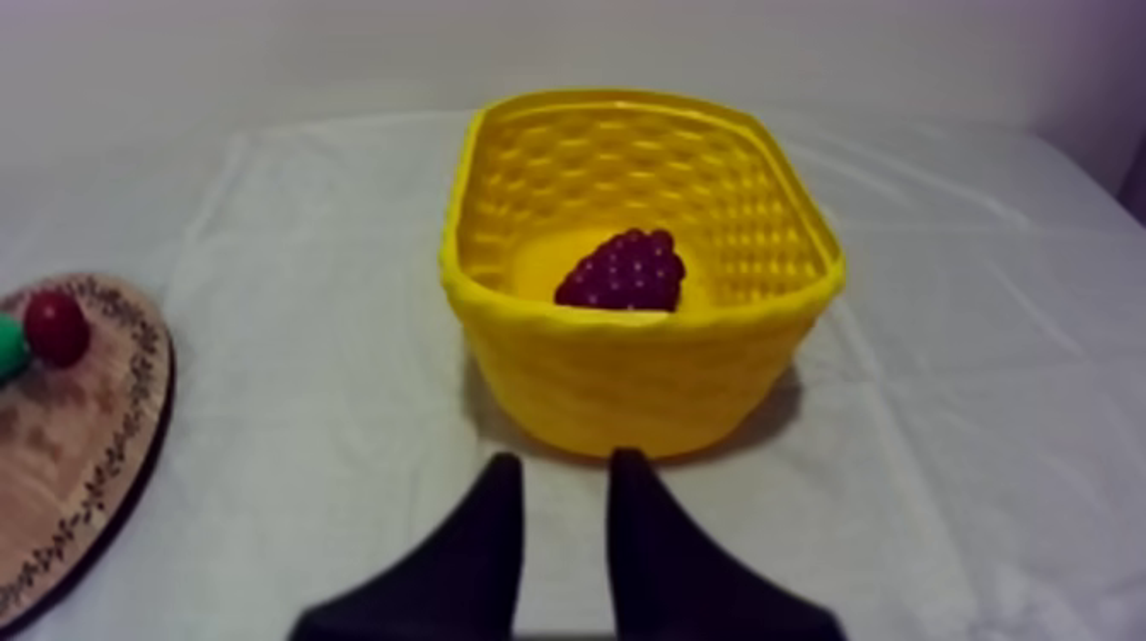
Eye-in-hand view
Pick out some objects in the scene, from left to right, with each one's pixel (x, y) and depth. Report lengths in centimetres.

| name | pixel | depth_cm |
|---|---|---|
| red toy fruit | [57, 329] | 33.0 |
| round wooden board | [79, 444] | 30.2 |
| yellow plastic basket | [541, 179] | 42.5 |
| red toy fruit | [635, 270] | 36.6 |

